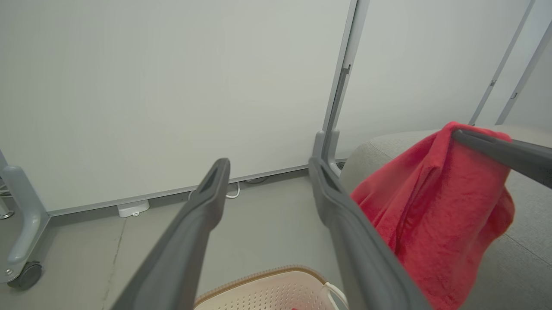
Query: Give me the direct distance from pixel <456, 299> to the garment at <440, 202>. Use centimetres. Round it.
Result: 9 centimetres.
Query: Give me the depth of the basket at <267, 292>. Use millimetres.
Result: 439 millimetres.
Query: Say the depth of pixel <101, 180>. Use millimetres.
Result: 600 millimetres.
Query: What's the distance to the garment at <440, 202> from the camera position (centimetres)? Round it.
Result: 18 centimetres.
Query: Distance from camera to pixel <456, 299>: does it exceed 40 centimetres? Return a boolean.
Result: False
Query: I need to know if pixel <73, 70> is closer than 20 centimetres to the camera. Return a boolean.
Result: False
